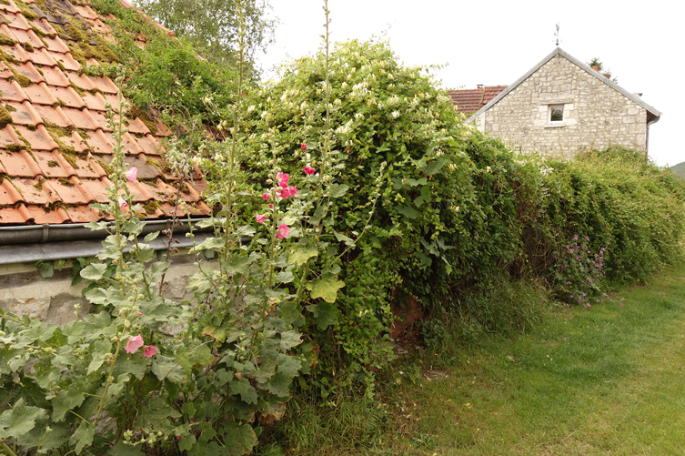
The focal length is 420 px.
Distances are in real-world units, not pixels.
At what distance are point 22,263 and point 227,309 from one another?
115 cm

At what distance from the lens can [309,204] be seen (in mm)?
2383

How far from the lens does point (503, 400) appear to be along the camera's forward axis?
3.72 m

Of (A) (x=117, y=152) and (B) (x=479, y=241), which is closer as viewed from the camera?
(A) (x=117, y=152)

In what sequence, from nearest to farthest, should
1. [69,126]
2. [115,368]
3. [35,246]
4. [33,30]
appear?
[115,368], [35,246], [69,126], [33,30]

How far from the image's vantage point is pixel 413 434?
10.3ft

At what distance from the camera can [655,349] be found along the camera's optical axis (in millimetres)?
5009

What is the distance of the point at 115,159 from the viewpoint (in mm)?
1927

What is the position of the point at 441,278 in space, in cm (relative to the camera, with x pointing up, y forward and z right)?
(-54, 441, 105)

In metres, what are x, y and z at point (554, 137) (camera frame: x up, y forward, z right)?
(3.66, 16.96, 8.60)

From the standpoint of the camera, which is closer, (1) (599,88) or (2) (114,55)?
(2) (114,55)

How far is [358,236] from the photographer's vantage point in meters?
2.88

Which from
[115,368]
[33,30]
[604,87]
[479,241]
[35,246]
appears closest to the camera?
[115,368]

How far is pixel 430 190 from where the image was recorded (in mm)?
3338

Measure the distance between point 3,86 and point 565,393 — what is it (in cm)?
533

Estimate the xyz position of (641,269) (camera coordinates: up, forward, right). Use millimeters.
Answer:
(-819, 8260, 5876)

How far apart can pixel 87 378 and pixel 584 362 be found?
15.5ft

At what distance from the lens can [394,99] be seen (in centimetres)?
315

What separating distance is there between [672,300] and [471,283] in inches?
165

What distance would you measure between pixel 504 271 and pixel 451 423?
9.84 feet

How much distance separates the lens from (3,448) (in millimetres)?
1611

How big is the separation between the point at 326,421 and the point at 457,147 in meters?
2.30

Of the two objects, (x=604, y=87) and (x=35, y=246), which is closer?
(x=35, y=246)
